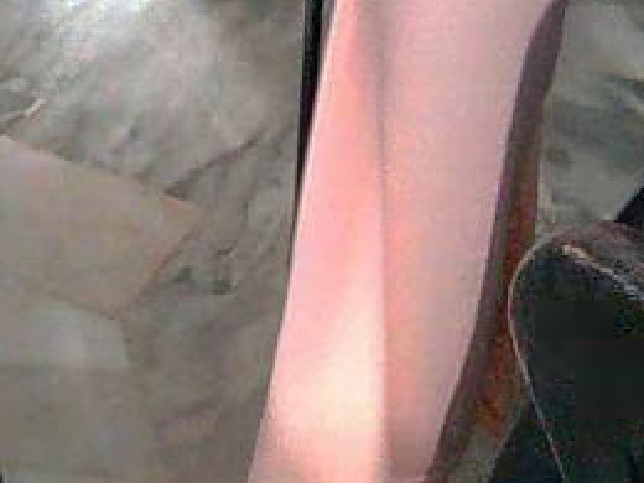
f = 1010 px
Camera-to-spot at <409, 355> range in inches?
About 19.8 inches

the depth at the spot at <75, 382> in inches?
About 39.4 inches

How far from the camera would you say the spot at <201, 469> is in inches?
About 37.0 inches

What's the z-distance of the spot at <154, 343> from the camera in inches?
About 41.2 inches

